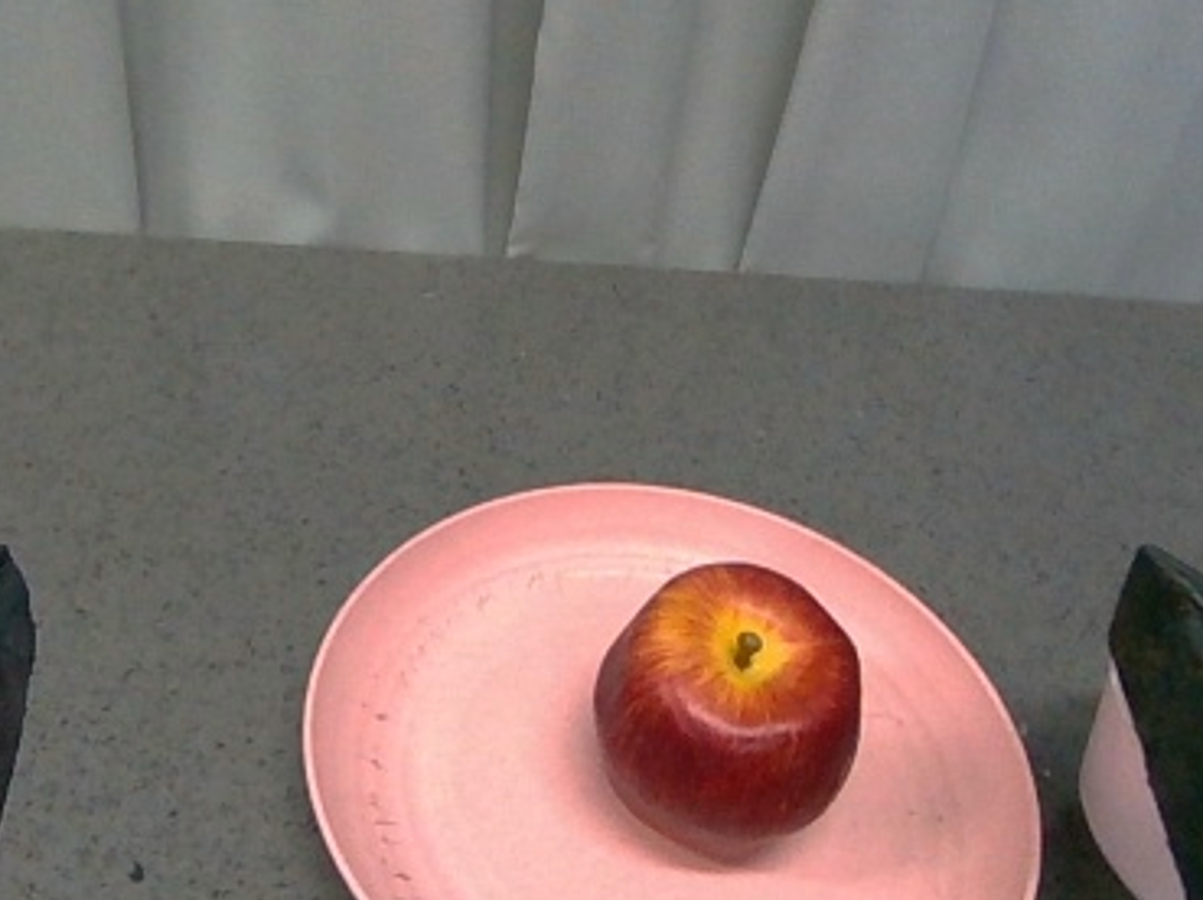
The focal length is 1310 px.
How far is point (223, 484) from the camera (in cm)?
53.9
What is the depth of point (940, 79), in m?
0.637
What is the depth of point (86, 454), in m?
0.551
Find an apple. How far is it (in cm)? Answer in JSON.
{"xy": [725, 692], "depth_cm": 36.5}
